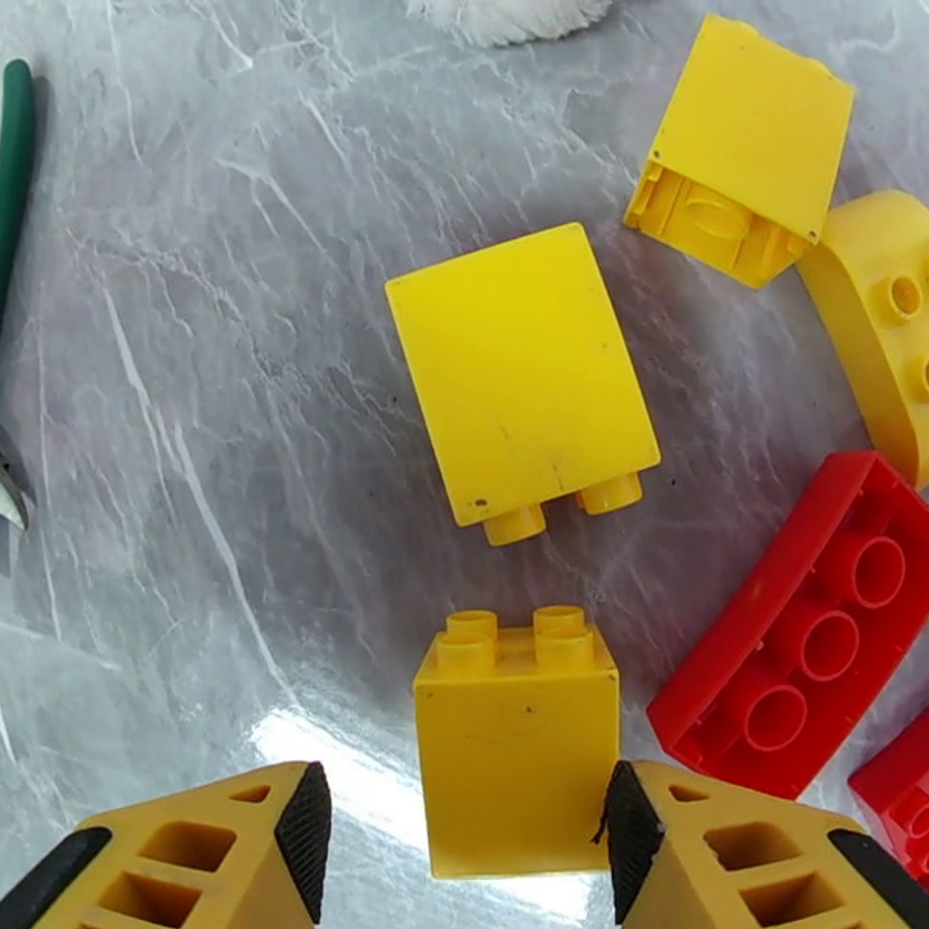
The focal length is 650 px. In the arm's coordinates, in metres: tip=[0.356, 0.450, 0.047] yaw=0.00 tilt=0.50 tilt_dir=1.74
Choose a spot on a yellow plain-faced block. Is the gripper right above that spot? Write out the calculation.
Yellow plain-faced block: pixel (515, 704)
Spot straight below the gripper: (478, 778)
Error right in the image: about 0.006 m
Error up in the image: about 0.013 m
Image right, in the arm's axes = (cos(yaw), sin(yaw)) = (cos(0.00), sin(0.00)) = (1.000, 0.000)
Image up, in the arm's axes = (-sin(yaw), cos(yaw)) = (0.000, 1.000)
Move = error right * image right + error up * image up = 0.006 * (1.000, 0.000) + 0.013 * (0.000, 1.000) = (0.006, 0.013) m
New position = tip + move = (0.356, 0.450) + (0.006, 0.013) = (0.362, 0.463) m
Length of the move = sqrt(0.006^2 + 0.013^2) = 0.014 m
Lined up (within 0.02 m)? 0.014 < 0.02, so yes
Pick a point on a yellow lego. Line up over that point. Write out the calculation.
Yellow lego: pixel (525, 380)
Spot straight below the gripper: (478, 778)
Error right in the image: about 0.007 m
Error up in the image: about 0.062 m
Image right, in the arm's axes = (cos(yaw), sin(yaw)) = (cos(0.00), sin(0.00)) = (1.000, 0.000)
Image up, in the arm's axes = (-sin(yaw), cos(yaw)) = (0.000, 1.000)
Move = error right * image right + error up * image up = 0.007 * (1.000, 0.000) + 0.062 * (0.000, 1.000) = (0.007, 0.062) m
New position = tip + move = (0.356, 0.450) + (0.007, 0.062) = (0.363, 0.512) m
Length of the move = sqrt(0.007^2 + 0.062^2) = 0.062 m
Lined up before moving (within 0.02 m)? 0.062 >= 0.02, so no
